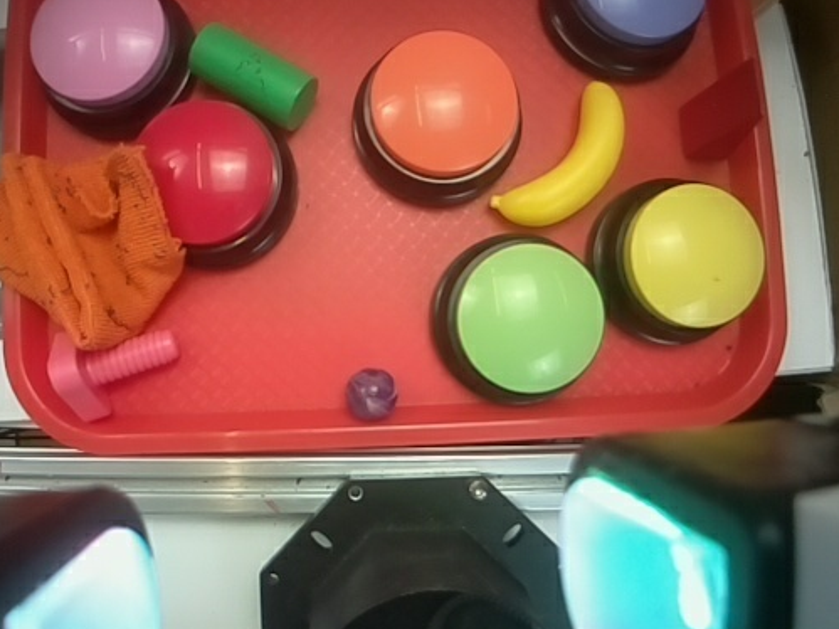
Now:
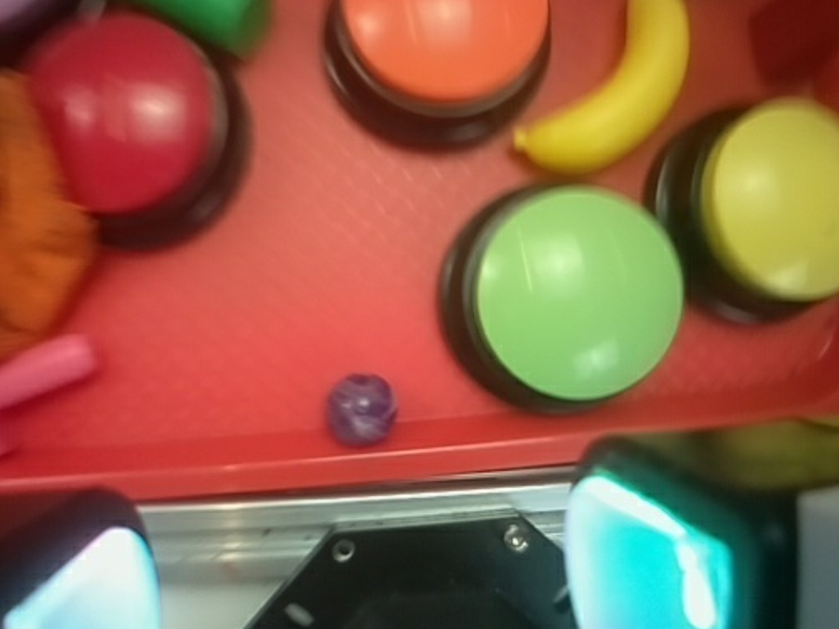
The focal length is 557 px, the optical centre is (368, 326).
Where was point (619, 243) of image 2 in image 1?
[559, 283]
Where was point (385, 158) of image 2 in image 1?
[396, 211]
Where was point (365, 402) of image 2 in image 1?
[375, 389]
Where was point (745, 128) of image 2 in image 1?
[659, 200]
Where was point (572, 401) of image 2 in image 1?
[524, 394]
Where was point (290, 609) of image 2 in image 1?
[314, 535]
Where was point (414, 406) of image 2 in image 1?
[410, 394]
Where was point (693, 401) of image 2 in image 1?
[617, 400]
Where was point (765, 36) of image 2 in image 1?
[689, 127]
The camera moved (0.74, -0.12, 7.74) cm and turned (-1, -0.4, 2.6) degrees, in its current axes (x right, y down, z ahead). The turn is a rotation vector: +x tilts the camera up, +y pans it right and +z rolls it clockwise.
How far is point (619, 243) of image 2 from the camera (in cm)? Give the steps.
Same point in image 1: (559, 283)
Lens distortion: small
Corrected for the turn = (559, 283) rotated by (1, 0.4, -2.6) degrees = (561, 264)
Shift in x = 561 − 619 = -58 px
Pixels from centre = 561 − 368 = 193 px
Depth = (focal length × move right − pixels from centre × move ahead) / shift = (557 × 0.74 − 193 × 7.74) / (-58) = (412.18 − 1493.82) / (-58) = -1081.64 / (-58) = 18.6 cm
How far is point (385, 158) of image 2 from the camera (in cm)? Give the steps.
Same point in image 1: (396, 211)
Lens distortion: small
Corrected for the turn = (396, 211) rotated by (1, 0.4, -2.6) degrees = (395, 200)
Shift in y = 200 − 158 = 42 px
Pixels from centre = 200 − 326 = -126 px
Depth = (focal length × move down − pixels from centre × move ahead) / shift = (557 × (-0.12) − (-126) × 7.74) / 42 = (-66.84 − (-975.24)) / 42 = 908.4 / 42 = 21.6 cm
